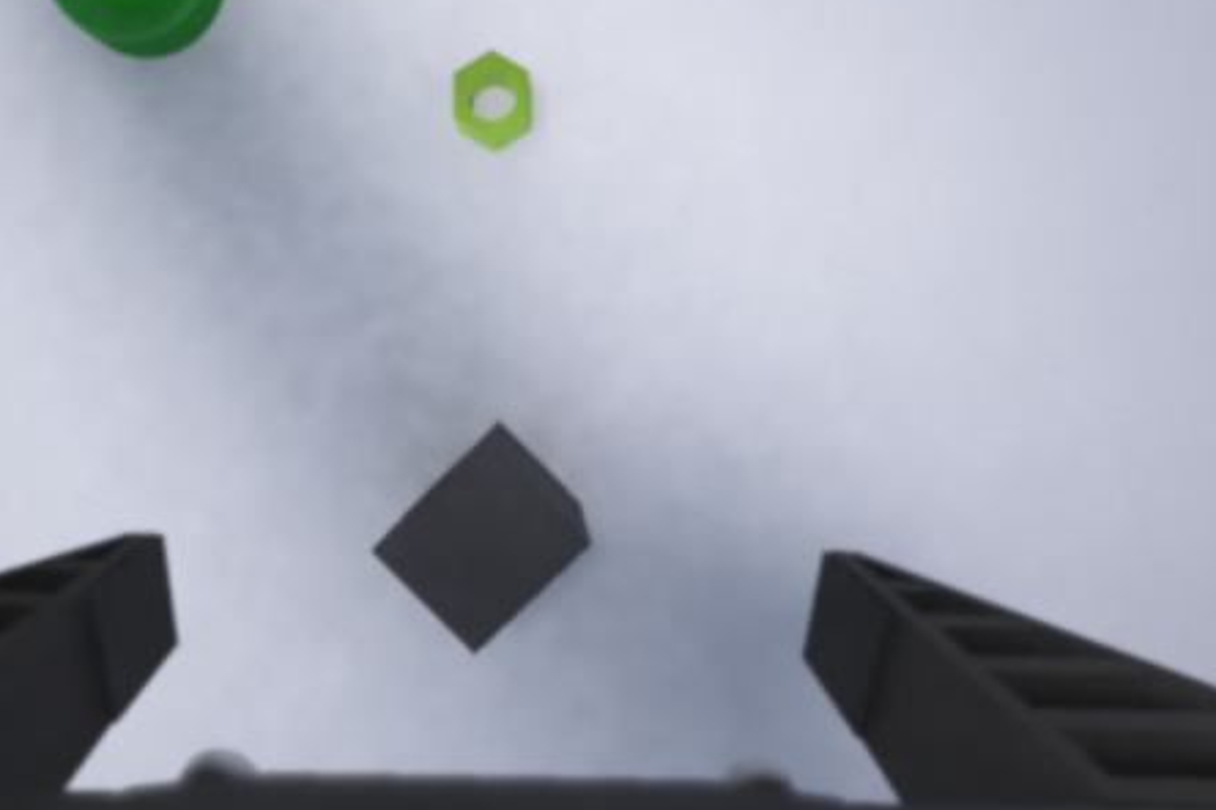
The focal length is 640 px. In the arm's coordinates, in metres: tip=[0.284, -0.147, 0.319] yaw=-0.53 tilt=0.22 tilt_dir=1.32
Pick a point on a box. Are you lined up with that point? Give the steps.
Box: pixel (486, 537)
Spot straight below the gripper: (531, 422)
Offset right in the image ≈ -0.016 m
Offset up in the image ≈ -0.042 m
Image right, in the arm's axes = (cos(yaw), sin(yaw)) = (cos(-0.53), sin(-0.53)) = (0.863, -0.506)
Image up, in the arm's axes = (-sin(yaw), cos(yaw)) = (0.506, 0.863)
Move = offset right · image right + offset up · image up = -0.016 · (0.863, -0.506) + (-0.042) · (0.506, 0.863) = (-0.035, -0.028) m
Target = tip + move = (0.284, -0.147) + (-0.035, -0.028) = (0.249, -0.175) m
Length of the move = √((-0.035)² + (-0.028)²) = 0.045 m
Lined up (within 0.02 m)? 0.045 ≥ 0.02, so no
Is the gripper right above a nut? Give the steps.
Nut: pixel (494, 77)
Spot straight below the gripper: (531, 422)
Offset right in the image ≈ -0.025 m
Offset up in the image ≈ 0.179 m
Image right, in the arm's axes = (cos(yaw), sin(yaw)) = (cos(-0.53), sin(-0.53)) = (0.863, -0.506)
Image up, in the arm's axes = (-sin(yaw), cos(yaw)) = (0.506, 0.863)
Move = offset right · image right + offset up · image up = -0.025 · (0.863, -0.506) + 0.179 · (0.506, 0.863) = (0.069, 0.167) m
Target = tip + move = (0.284, -0.147) + (0.069, 0.167) = (0.353, 0.020) m
Length of the move = √(0.069² + 0.167²) = 0.181 m
Lined up (within 0.02 m)? 0.181 ≥ 0.02, so no
